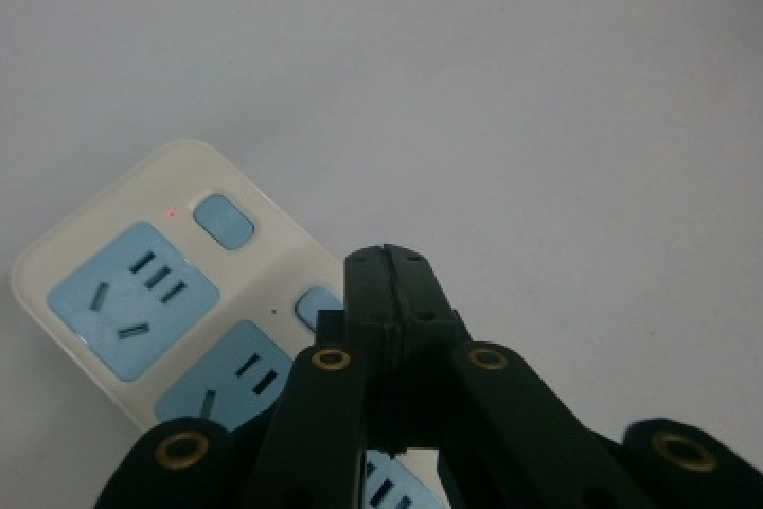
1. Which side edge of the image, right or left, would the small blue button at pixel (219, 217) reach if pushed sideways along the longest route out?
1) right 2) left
1) right
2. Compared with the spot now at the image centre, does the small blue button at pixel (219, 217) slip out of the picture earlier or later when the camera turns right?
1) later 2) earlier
2) earlier
